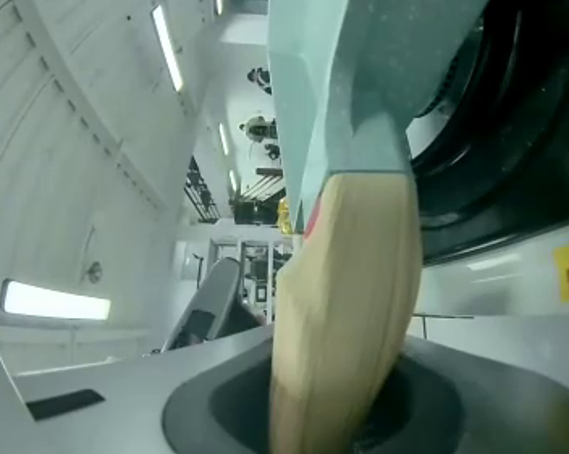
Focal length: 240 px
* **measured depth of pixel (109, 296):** 2.82m
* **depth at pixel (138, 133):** 3.17m
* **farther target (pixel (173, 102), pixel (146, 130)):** pixel (173, 102)
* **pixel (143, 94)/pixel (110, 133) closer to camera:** pixel (110, 133)
